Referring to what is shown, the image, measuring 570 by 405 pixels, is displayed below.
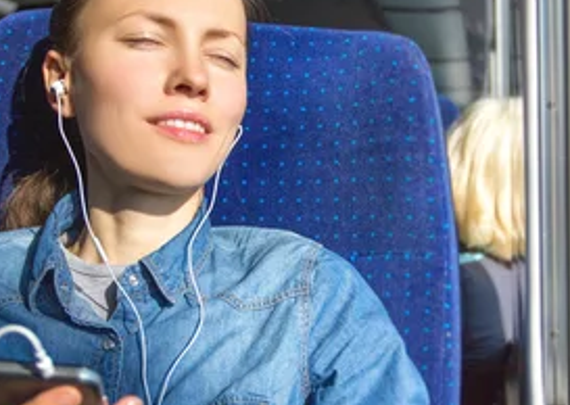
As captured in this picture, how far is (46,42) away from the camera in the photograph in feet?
4.70

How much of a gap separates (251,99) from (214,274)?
0.30m

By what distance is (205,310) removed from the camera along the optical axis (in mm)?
1136

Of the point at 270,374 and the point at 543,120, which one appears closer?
the point at 270,374

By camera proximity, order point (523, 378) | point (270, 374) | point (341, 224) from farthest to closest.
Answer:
1. point (523, 378)
2. point (341, 224)
3. point (270, 374)

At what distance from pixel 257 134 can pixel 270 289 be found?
0.94 feet

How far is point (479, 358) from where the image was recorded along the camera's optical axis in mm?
2334

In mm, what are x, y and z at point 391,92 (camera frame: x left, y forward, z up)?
(-146, 1301, 149)

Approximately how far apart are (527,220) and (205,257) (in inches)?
19.7

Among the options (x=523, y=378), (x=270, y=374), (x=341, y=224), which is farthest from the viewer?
(x=523, y=378)

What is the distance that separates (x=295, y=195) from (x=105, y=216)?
0.84 feet

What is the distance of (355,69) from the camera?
133 cm

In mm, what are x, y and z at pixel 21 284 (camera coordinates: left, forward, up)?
(324, 1207, -104)

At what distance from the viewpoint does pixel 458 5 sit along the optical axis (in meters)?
7.10

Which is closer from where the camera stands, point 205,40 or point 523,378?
point 205,40

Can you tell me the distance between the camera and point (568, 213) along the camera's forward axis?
1389mm

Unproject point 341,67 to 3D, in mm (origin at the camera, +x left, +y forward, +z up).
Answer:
(-80, 1337, 186)

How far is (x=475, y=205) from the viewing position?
2183 mm

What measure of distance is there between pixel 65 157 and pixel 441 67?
28.5 feet

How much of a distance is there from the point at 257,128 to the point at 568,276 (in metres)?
0.52

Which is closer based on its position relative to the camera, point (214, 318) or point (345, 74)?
point (214, 318)

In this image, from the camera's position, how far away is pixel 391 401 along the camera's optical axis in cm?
108

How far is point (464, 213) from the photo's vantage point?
7.26 feet
